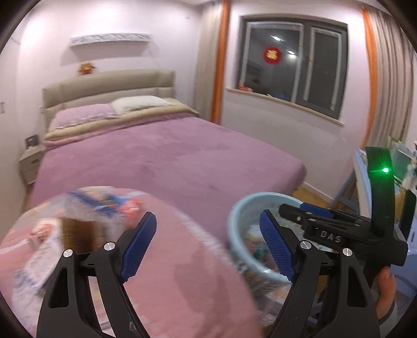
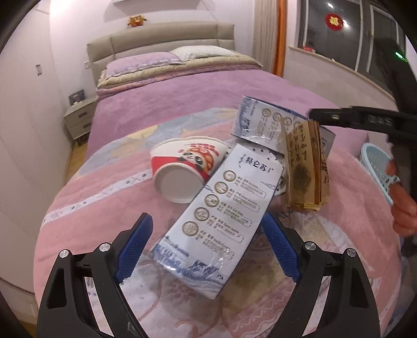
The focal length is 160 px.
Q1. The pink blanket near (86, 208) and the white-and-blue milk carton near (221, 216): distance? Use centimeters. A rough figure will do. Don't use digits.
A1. seventeen centimetres

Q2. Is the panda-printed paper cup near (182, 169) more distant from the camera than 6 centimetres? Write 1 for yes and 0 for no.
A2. 1

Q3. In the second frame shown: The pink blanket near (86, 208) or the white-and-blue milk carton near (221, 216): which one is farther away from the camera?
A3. the pink blanket

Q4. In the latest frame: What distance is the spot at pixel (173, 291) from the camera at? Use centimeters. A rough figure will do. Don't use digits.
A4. eleven centimetres

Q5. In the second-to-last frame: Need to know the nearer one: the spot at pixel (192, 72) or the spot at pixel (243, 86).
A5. the spot at pixel (243, 86)

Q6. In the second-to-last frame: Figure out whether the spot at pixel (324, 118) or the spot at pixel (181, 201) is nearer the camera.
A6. the spot at pixel (181, 201)

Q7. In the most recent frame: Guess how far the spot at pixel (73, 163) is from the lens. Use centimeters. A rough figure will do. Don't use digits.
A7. one hundred twenty-two centimetres

